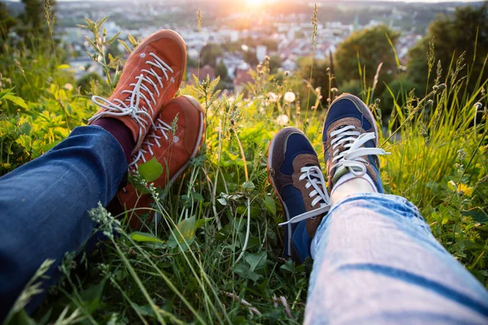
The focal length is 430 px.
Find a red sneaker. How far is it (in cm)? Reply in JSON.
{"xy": [165, 151], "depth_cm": 74.9}
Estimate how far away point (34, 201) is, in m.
0.501
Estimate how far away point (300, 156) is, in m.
0.769
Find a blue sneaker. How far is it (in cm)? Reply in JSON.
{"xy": [297, 189], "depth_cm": 71.7}
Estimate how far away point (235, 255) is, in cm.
63.3
